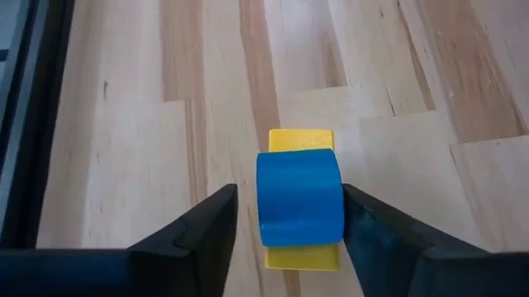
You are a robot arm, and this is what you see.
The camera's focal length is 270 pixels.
Input: Relative to the yellow arch block @ [302, 138], how far left/right, up/down and forward/back is the blue block @ [299, 198], using the camera's directions?
(A) left by 0 inches, up by 1 inch, back by 1 inch
(B) left by 0 inches, down by 1 inch, back by 1 inch
Output: B
Input: Based on the image, is the blue block @ [299, 198] less than 2.3 inches across?
(A) No
(B) Yes
Output: B
